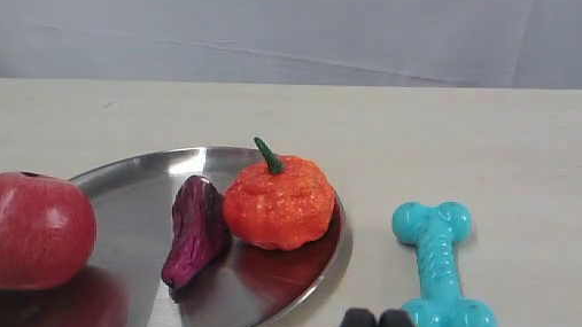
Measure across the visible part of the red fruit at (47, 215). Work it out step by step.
Actual size: about 6.9 cm
Opposite edges: (47, 177), (47, 288)
Size in pixels = 288 - 177 = 111 px
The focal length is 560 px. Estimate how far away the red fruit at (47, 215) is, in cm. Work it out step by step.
Distance = focal length * actual size / size in pixels = 560 * 6.9 / 111 = 34.8 cm
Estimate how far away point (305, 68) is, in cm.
79.2
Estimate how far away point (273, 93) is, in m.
0.678
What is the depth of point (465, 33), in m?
0.763
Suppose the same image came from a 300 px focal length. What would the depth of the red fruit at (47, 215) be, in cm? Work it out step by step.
Distance = focal length * actual size / size in pixels = 300 * 6.9 / 111 = 18.6 cm
